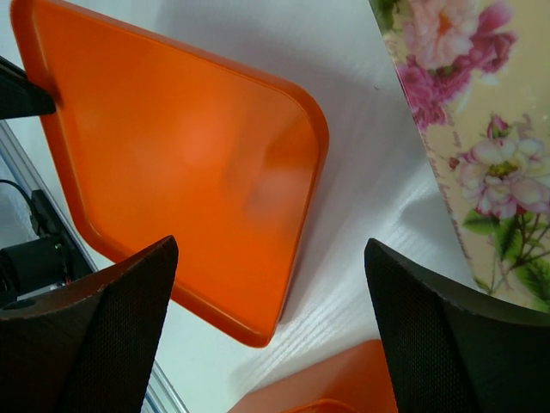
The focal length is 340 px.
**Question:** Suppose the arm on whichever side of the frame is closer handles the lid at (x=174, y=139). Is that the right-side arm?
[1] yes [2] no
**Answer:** 2

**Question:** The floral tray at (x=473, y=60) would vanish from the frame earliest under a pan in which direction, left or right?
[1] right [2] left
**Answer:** 2

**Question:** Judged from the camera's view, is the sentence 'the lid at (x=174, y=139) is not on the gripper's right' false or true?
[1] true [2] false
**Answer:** 1

